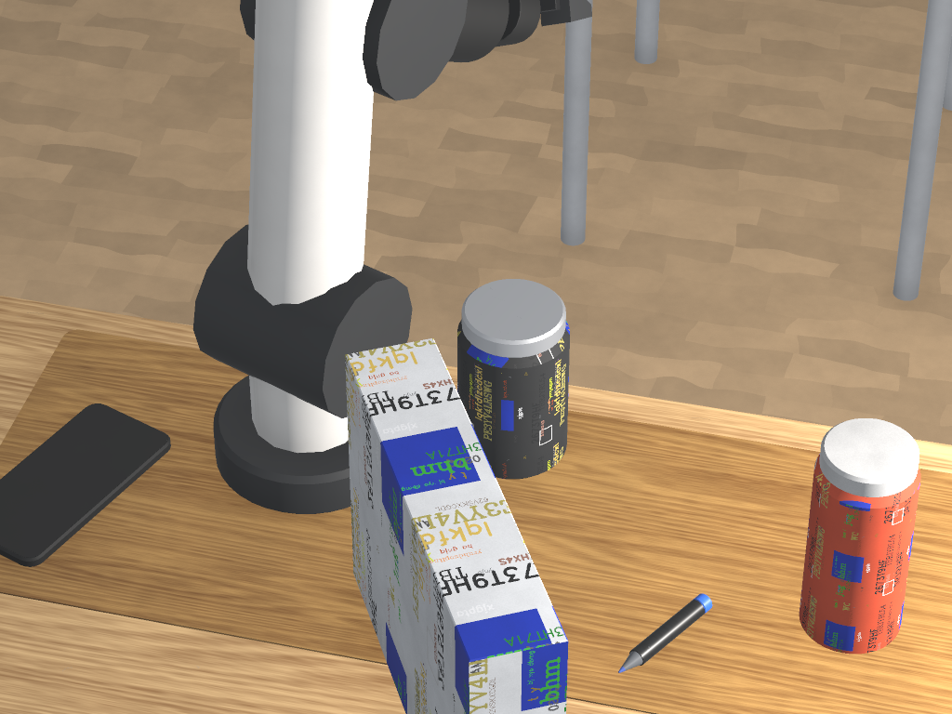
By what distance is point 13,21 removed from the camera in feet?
11.585

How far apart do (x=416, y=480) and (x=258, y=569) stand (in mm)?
250

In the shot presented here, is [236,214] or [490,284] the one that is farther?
[236,214]

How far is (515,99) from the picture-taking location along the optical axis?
133.87 inches

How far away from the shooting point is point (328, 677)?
1785mm

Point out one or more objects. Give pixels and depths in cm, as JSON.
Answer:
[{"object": "jar", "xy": [860, 535], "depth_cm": 172.4}, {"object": "box", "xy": [442, 548], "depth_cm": 160.0}]

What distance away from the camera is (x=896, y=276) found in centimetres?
309.0

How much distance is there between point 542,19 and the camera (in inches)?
75.27

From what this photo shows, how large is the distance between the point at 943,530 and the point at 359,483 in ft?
1.337

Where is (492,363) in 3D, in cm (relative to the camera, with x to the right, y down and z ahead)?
(1.1, 0.5, 185.7)

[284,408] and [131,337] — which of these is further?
[131,337]

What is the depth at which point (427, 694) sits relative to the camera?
167.3 centimetres

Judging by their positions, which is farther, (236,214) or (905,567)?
(236,214)

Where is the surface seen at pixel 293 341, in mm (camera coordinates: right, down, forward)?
(-118, -10, 1815)

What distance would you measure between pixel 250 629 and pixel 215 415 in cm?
18.1

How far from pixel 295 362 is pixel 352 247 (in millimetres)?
83

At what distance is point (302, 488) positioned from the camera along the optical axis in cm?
187.9

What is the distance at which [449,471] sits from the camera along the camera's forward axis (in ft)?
5.412
